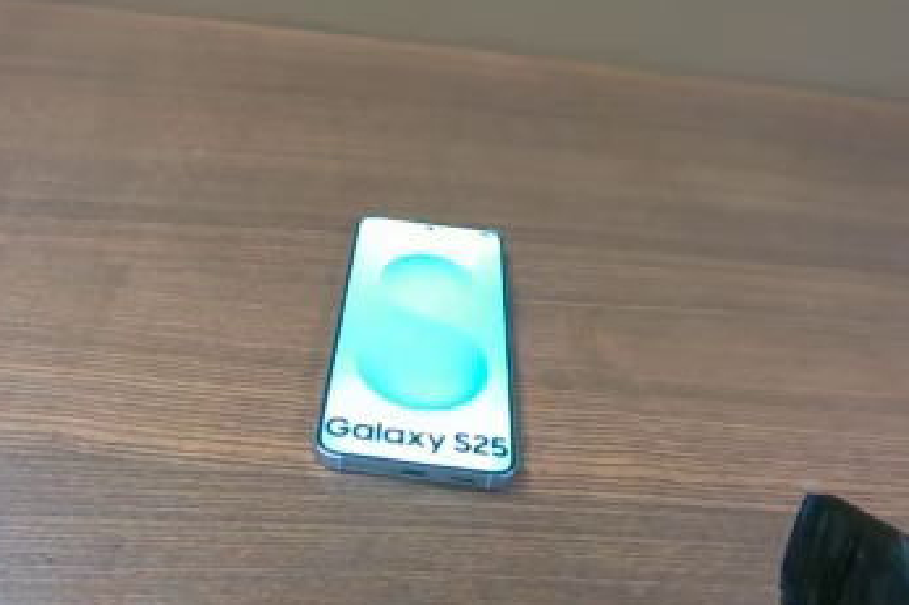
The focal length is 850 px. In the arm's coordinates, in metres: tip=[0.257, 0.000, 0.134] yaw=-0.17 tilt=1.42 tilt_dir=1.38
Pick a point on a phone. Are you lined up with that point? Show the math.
Phone: pixel (420, 388)
Spot straight below the gripper: below the image
Gap right in the image ~ 0.029 m
Gap up in the image ~ 0.166 m
Image right, in the arm's axes = (cos(yaw), sin(yaw)) = (cos(-0.17), sin(-0.17)) = (0.986, -0.169)
Image up, in the arm's axes = (-sin(yaw), cos(yaw)) = (0.169, 0.986)
Move = gap right * image right + gap up * image up = 0.029 * (0.986, -0.169) + 0.166 * (0.169, 0.986) = (0.057, 0.159) m
New position = tip + move = (0.257, 0.000) + (0.057, 0.159) = (0.314, 0.159) m
Distance to move = sqrt(0.057**2 + 0.159**2) = 0.169 m
Lined up (within 0.02 m)? 0.169 >= 0.02, so no
